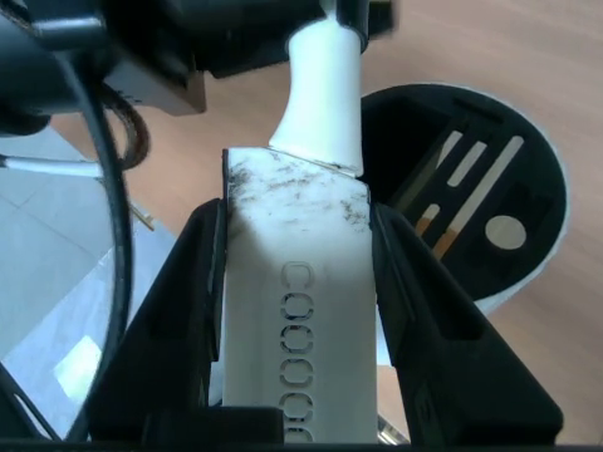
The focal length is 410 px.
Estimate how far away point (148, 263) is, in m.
1.421
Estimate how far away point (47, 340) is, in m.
1.338
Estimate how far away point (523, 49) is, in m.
0.513
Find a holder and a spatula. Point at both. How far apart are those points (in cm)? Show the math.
Holder: at (407, 119), depth ≈ 25.6 cm
Spatula: at (320, 87), depth ≈ 13.1 cm
Difference in the image plane ≈ 7.4 cm
Depth difference = 25.6 − 13.1 = 12.5 cm
Straight-line distance = √(difference in the image plane² + depth difference²) = √(7.4² + 12.5²) = 14.5 cm
